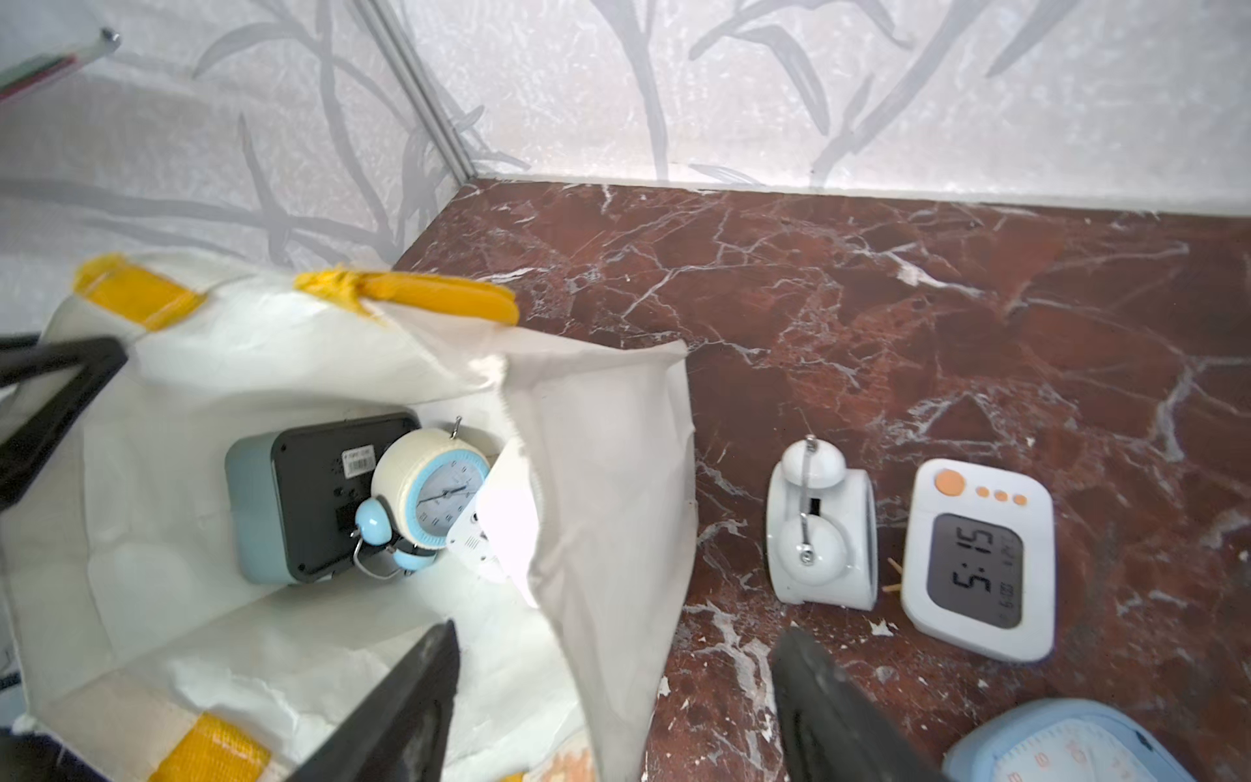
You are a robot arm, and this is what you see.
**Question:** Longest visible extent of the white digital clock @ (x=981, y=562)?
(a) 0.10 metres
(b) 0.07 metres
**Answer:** (a)

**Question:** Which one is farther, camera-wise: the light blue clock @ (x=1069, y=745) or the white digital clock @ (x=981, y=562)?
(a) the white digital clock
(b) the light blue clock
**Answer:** (a)

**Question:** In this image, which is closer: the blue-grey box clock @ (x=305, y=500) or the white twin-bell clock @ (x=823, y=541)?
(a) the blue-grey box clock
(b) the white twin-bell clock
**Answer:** (b)

